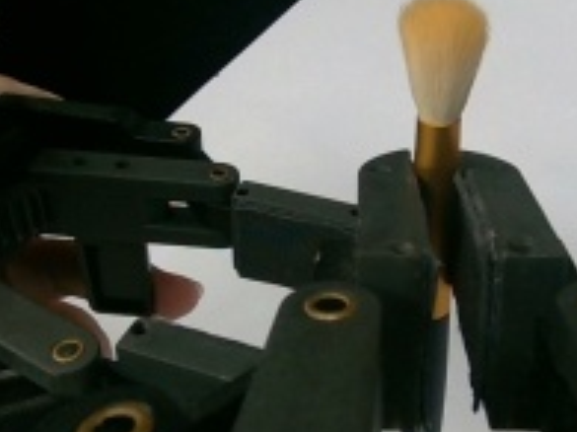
> How much is the distance from the spot at pixel [528, 397] to the spot at pixel [252, 155] (m)?
0.383 meters
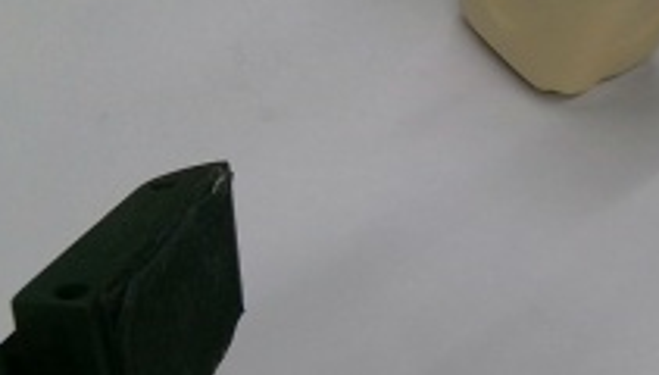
> How much is the distance from the spot at pixel [207, 354] to the spot at pixel [220, 251] (m)?
0.014 meters
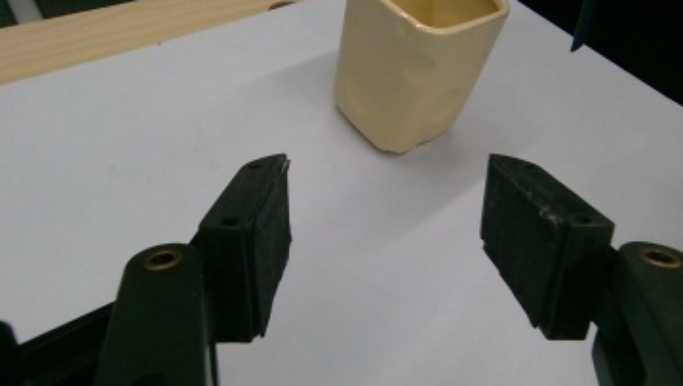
> How much is the distance from the spot at pixel [408, 303] to the spot at pixel [50, 147] (m)?
0.254 meters
